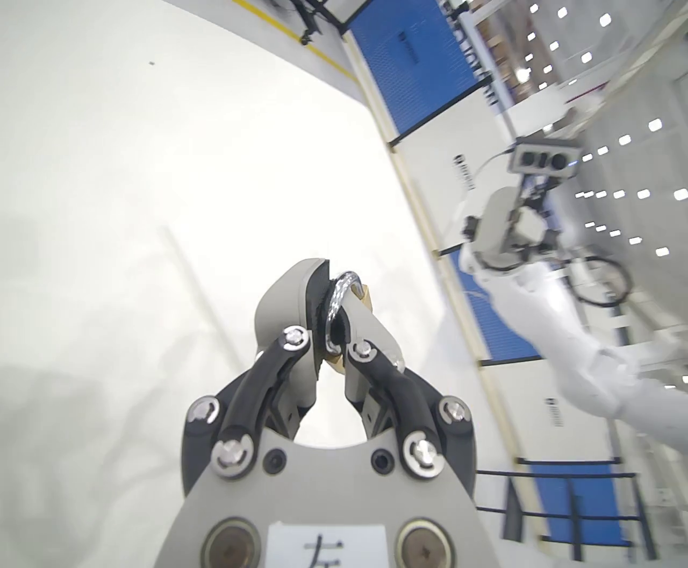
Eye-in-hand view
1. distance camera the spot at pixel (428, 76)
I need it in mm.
About 2575 millimetres from the camera.
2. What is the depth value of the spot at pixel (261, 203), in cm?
I'd say 28.2 centimetres.
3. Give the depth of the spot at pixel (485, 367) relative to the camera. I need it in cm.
Around 313.1 centimetres.
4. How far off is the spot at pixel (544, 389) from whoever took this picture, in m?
About 2.807 metres from the camera.
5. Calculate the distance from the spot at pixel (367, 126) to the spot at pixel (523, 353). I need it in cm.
The distance is about 324.6 centimetres.
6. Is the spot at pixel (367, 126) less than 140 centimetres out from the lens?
yes
